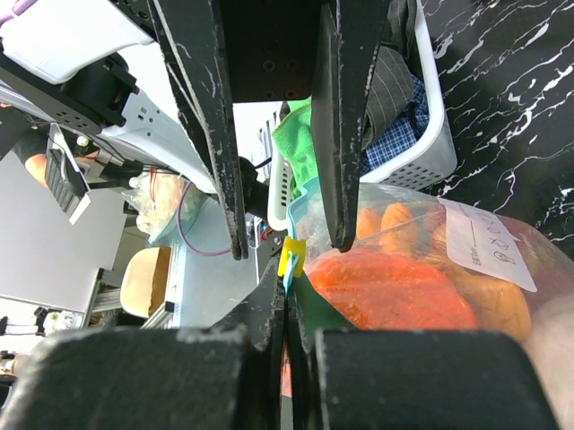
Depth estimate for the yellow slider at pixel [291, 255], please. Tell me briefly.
11.8 cm from the camera.
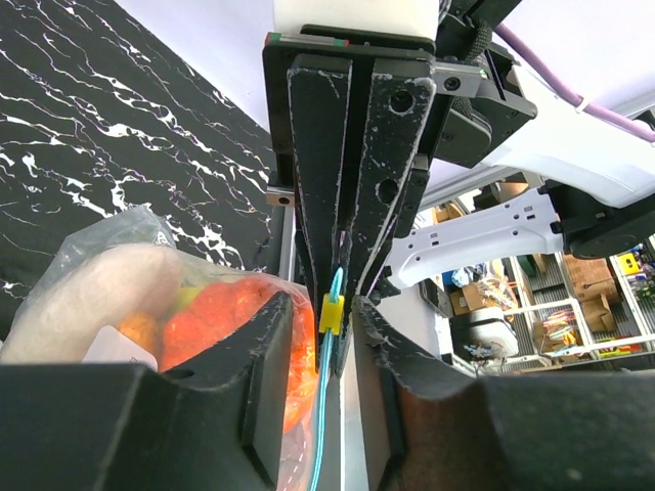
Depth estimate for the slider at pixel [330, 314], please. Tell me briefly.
15.7 cm from the camera.
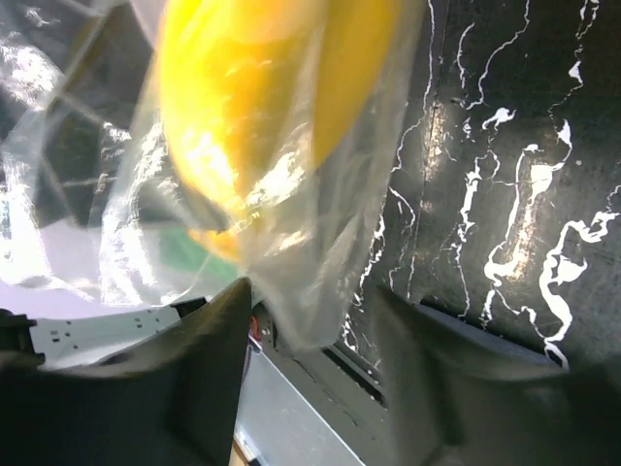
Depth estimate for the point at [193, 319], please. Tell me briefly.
10.4 cm from the camera.
